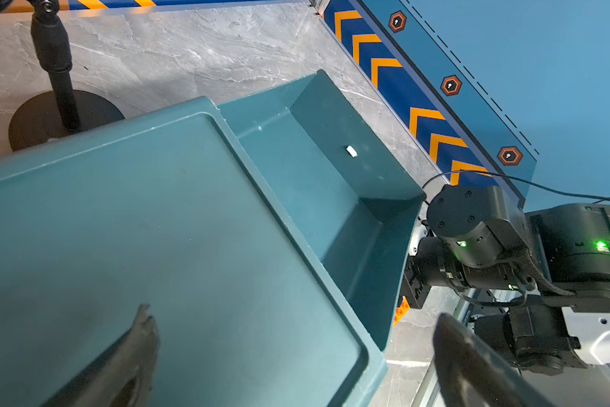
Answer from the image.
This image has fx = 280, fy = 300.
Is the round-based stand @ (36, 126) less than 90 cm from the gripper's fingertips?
Yes
